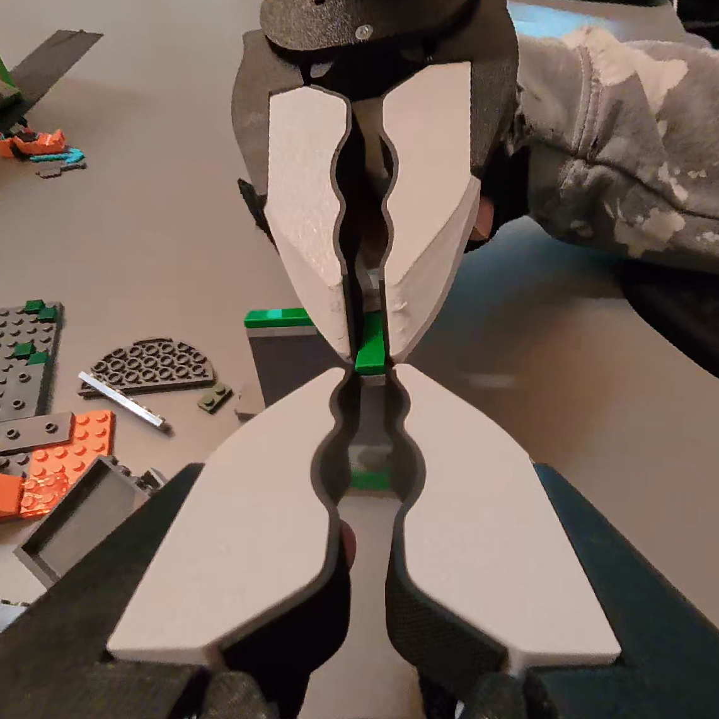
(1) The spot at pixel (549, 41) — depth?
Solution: 242 millimetres
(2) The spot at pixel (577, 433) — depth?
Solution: 235 millimetres
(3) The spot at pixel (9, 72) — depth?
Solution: 478 millimetres
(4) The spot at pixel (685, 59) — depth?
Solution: 244 millimetres
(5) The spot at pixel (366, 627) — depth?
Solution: 180 millimetres
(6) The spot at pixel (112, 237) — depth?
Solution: 331 millimetres
